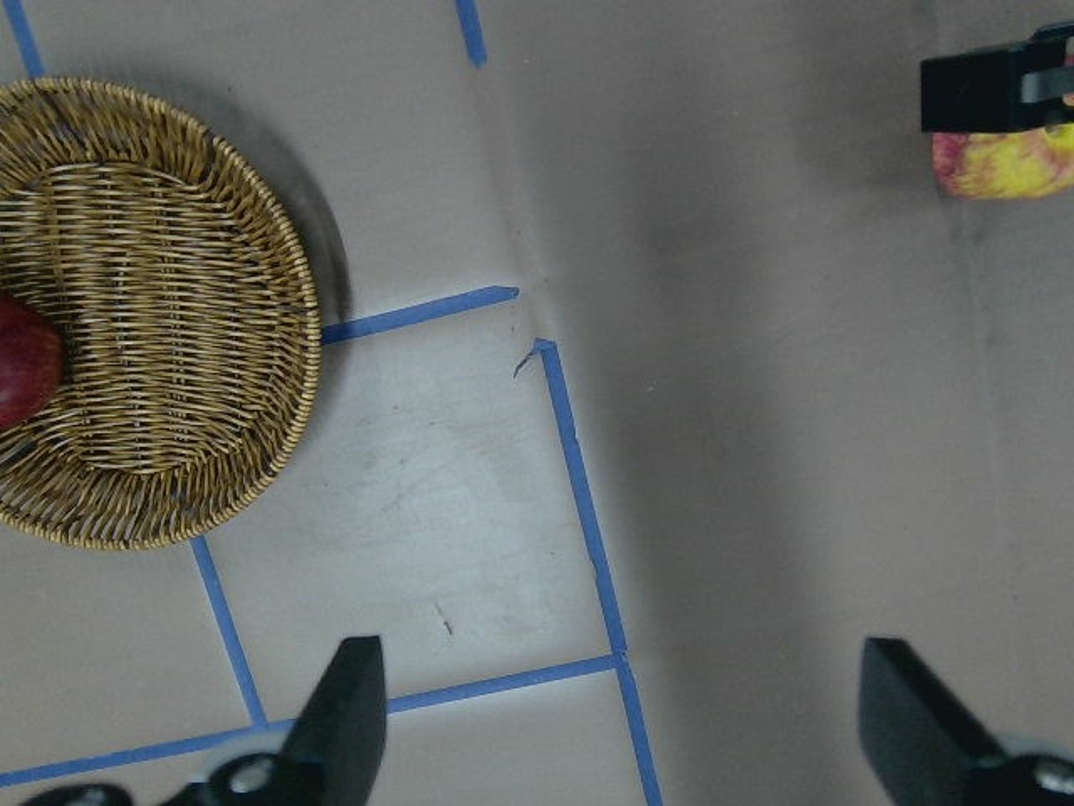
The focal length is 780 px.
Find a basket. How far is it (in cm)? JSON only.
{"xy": [158, 252], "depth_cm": 43.3}
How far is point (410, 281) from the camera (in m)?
0.440
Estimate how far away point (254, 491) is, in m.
0.423
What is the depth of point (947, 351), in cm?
43.8
